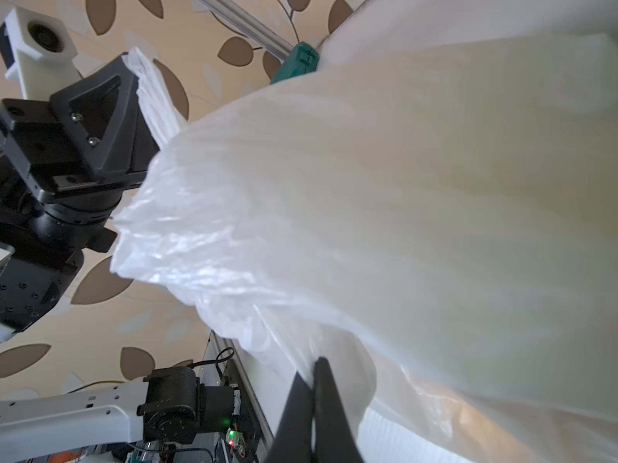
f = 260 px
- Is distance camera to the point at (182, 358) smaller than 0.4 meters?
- No.
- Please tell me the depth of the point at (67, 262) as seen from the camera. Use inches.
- Roughly 10.1 inches.
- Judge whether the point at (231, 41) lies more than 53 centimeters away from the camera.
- Yes.
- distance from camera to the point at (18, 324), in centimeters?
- Maybe 25.5 centimeters.
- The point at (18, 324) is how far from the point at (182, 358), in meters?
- Best guess: 0.547 meters.
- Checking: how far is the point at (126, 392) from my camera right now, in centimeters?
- It's 38.3 centimeters away.
